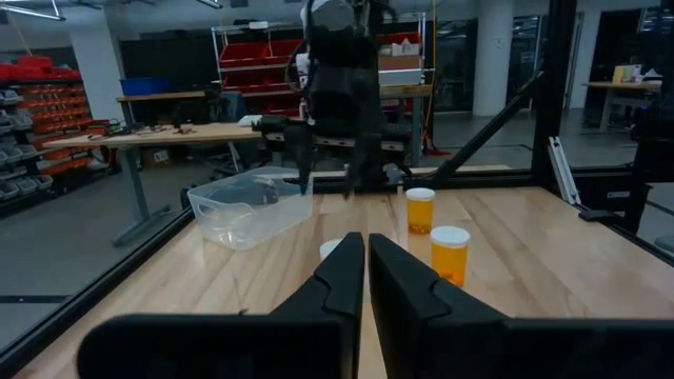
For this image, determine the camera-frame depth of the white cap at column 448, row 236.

15.9 inches.

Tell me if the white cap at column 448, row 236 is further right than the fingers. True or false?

True.

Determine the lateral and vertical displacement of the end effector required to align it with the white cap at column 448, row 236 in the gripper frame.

Right: 4.6 inches, down: 5.2 inches.

